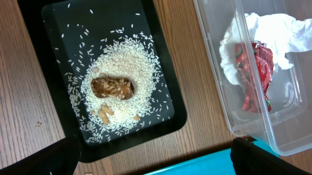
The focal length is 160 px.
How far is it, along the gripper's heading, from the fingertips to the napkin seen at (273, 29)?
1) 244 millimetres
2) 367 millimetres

1

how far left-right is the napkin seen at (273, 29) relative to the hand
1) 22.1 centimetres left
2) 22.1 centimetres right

2

